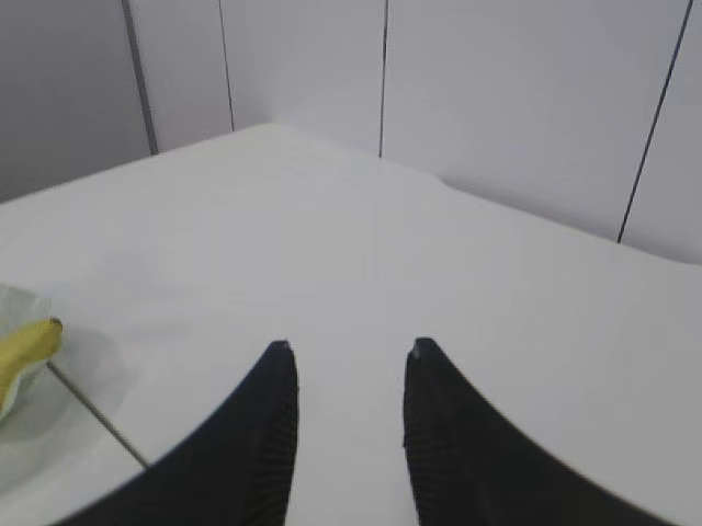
Of the spot at pixel column 620, row 477 and the spot at pixel column 33, row 215, the one in front from the camera's view is the spot at pixel column 620, row 477.
The range from the camera to the spot at pixel column 614, row 476 is 399 millimeters.
Looking at the spot at pixel column 98, row 415 and the spot at pixel column 425, row 113, the camera sits closer to the spot at pixel column 98, row 415.
Relative to the camera, the spot at pixel column 14, row 333 sits at a depth of 440 millimeters.
Relative to the camera, the spot at pixel column 6, row 91 sits at a depth of 1231 millimeters.
Between the spot at pixel column 14, row 333 and the spot at pixel column 33, row 215, the distance is 397 millimeters.
